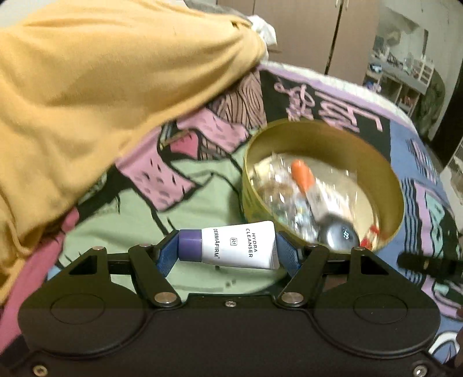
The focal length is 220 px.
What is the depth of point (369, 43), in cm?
145.5
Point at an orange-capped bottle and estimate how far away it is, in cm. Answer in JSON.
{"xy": [301, 174], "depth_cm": 35.6}
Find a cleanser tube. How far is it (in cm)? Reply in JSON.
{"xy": [231, 245], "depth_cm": 13.1}
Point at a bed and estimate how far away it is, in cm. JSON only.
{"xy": [139, 203], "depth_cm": 32.3}
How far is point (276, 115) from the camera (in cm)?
53.9
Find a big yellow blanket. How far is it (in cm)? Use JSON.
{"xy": [101, 87], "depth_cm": 30.3}
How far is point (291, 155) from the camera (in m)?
0.439
